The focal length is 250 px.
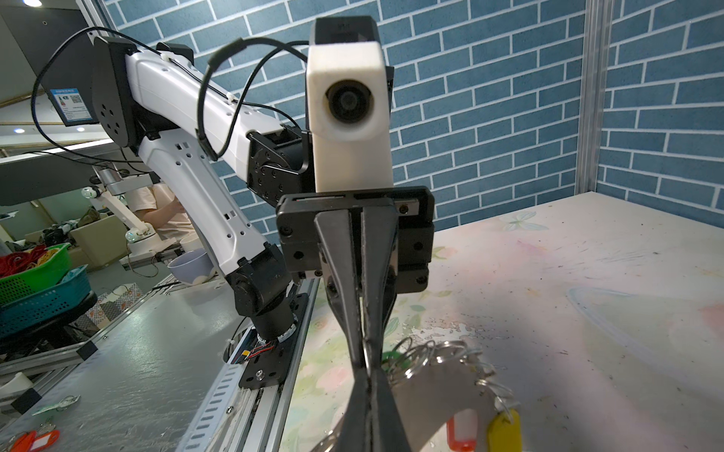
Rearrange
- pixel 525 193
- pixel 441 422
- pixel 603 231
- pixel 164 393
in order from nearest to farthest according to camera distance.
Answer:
pixel 441 422
pixel 164 393
pixel 603 231
pixel 525 193

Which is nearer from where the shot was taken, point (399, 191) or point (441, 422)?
point (441, 422)

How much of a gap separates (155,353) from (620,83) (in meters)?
1.101

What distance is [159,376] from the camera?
44.0cm

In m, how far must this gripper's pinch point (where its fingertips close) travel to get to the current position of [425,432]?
0.031

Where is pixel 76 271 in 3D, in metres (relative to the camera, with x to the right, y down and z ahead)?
(-1.191, 0.131, 1.037)

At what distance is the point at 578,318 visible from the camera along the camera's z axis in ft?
1.108

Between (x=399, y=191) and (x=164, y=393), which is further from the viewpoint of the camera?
(x=164, y=393)

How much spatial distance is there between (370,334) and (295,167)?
0.559 feet

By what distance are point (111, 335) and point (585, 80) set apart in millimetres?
1262

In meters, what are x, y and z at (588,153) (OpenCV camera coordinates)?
(0.557, -0.199, 0.646)

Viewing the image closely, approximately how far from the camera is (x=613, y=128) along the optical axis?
0.591 meters

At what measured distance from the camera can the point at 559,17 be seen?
562mm

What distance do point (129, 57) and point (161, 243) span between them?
108.5 cm

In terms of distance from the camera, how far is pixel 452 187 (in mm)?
690

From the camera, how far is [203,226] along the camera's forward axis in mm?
344

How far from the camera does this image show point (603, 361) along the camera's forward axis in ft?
0.925

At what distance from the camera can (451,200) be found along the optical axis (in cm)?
70.5

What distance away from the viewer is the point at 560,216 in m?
0.577

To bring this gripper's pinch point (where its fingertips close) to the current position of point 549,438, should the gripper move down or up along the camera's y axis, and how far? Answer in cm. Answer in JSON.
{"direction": "down", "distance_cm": 12.4}

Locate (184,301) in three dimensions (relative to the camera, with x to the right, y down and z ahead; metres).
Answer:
(-0.485, 0.161, 0.670)

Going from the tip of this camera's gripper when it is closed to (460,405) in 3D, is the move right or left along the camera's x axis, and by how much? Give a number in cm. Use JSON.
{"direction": "right", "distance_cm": 3.0}

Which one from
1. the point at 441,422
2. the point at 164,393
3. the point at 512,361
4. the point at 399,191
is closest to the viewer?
the point at 441,422

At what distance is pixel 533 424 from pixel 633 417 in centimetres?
8.7

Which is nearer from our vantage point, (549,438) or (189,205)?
(549,438)

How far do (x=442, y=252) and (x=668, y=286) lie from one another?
1.083 feet

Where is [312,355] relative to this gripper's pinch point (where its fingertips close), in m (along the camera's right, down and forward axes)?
(-0.085, 0.122, 0.303)
